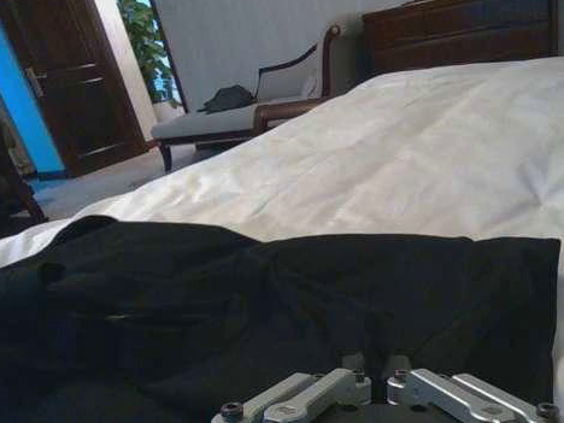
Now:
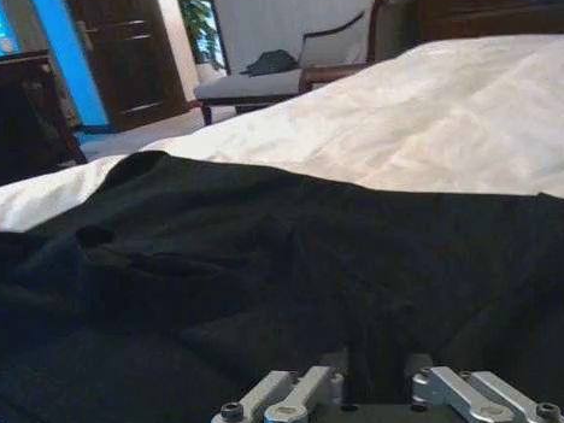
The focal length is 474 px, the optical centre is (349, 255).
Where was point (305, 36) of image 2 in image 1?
[261, 71]
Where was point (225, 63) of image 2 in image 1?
[182, 100]
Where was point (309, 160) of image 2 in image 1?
[251, 220]
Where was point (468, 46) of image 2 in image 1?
[417, 78]
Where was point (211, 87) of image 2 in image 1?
[169, 127]
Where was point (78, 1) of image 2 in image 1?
[26, 48]
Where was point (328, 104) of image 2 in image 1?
[275, 150]
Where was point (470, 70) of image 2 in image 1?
[419, 105]
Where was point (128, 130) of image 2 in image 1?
[84, 175]
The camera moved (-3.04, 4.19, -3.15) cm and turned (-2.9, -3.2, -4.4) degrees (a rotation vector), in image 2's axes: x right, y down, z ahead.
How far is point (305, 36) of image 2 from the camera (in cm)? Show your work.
Match in image 1: (261, 71)
Lens distortion: small
With the camera's turn undone = (261, 71) rotated by (2.9, 3.2, 4.4) degrees = (302, 39)
Disparity in x = 302 - 305 = -3 px, too small to triangulate
Depth ~ 386.4 cm
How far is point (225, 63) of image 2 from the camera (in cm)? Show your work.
Match in image 1: (182, 100)
Lens distortion: small
With the camera's turn undone = (182, 100) rotated by (2.9, 3.2, 4.4) degrees = (222, 64)
Disparity in x = 222 - 225 = -3 px, too small to triangulate
Depth ~ 446.8 cm
